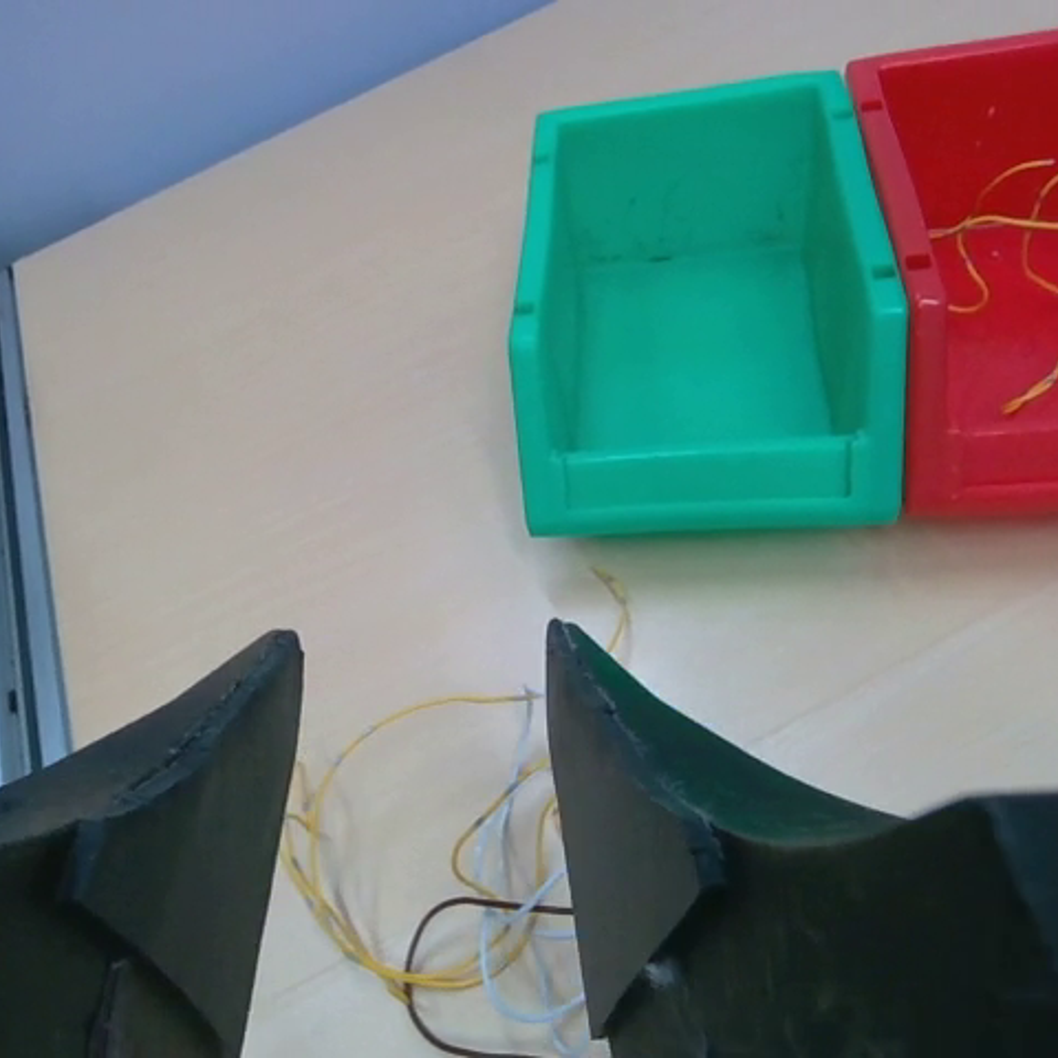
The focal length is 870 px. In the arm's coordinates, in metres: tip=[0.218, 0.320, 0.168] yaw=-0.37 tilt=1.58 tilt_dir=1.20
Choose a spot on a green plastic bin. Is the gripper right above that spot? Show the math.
Green plastic bin: at (708, 318)
Where the gripper would land: (555, 908)
Gap right in the image ≈ 0.090 m
Gap up in the image ≈ 0.231 m
Image right, in the arm's axes = (cos(yaw), sin(yaw)) = (cos(-0.37), sin(-0.37)) = (0.932, -0.362)
Image up, in the arm's axes = (-sin(yaw), cos(yaw)) = (0.362, 0.932)
Move = gap right × image right + gap up × image up = 0.090 × (0.932, -0.362) + 0.231 × (0.362, 0.932) = (0.168, 0.183) m
Goal = tip + move = (0.218, 0.320) + (0.168, 0.183) = (0.386, 0.503) m
Length of the move = √(0.168² + 0.183²) = 0.248 m
Lined up (within 0.02 m)? 0.248 ≥ 0.02, so no
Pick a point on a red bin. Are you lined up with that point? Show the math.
Red bin: at (959, 115)
Where the gripper would land: (555, 908)
Gap right in the image ≈ 0.190 m
Gap up in the image ≈ 0.251 m
Image right, in the arm's axes = (cos(yaw), sin(yaw)) = (cos(-0.37), sin(-0.37)) = (0.932, -0.362)
Image up, in the arm's axes = (-sin(yaw), cos(yaw)) = (0.362, 0.932)
Move = gap right × image right + gap up × image up = 0.190 × (0.932, -0.362) + 0.251 × (0.362, 0.932) = (0.268, 0.165) m
Goal = tip + move = (0.218, 0.320) + (0.268, 0.165) = (0.486, 0.485) m
Length of the move = √(0.268² + 0.165²) = 0.315 m
Lined up (within 0.02 m)? 0.315 ≥ 0.02, so no
